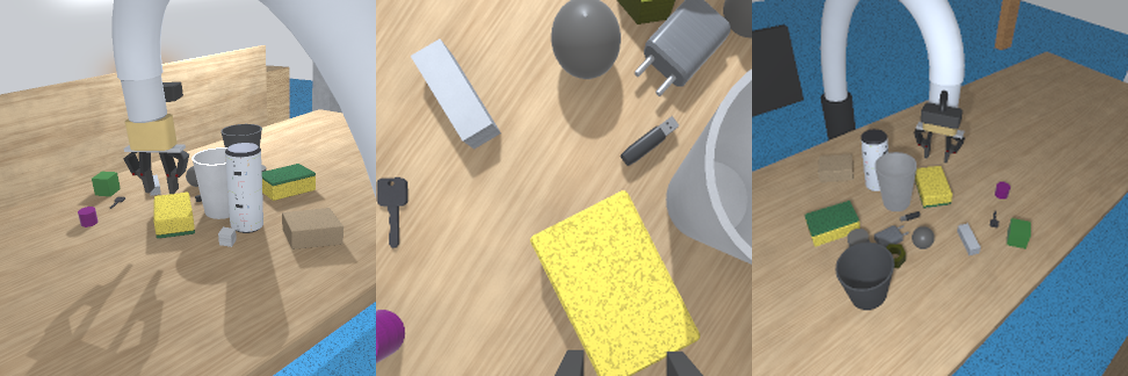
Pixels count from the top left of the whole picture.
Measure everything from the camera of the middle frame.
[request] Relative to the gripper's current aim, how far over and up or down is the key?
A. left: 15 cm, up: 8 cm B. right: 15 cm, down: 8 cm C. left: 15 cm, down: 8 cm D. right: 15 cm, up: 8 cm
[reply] A
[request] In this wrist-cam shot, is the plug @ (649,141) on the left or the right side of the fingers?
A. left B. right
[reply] B
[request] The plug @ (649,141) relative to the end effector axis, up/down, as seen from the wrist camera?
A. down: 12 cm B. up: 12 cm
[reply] B
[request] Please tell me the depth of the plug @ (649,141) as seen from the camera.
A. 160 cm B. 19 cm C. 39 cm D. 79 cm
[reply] B
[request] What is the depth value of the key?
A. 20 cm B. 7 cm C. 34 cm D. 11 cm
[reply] A
